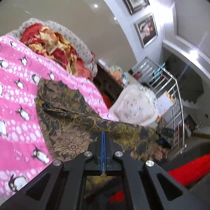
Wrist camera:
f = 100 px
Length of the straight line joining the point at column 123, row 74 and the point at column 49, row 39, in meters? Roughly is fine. The distance is about 1.62 meters.
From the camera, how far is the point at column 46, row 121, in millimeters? About 294 millimeters from the camera.
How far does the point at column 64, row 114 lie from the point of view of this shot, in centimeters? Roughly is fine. Its depth is about 34 centimeters.
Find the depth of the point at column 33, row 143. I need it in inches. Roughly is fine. About 8 inches from the camera.
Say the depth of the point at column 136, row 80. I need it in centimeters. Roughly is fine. Estimated at 262 centimeters.
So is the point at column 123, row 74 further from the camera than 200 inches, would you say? no
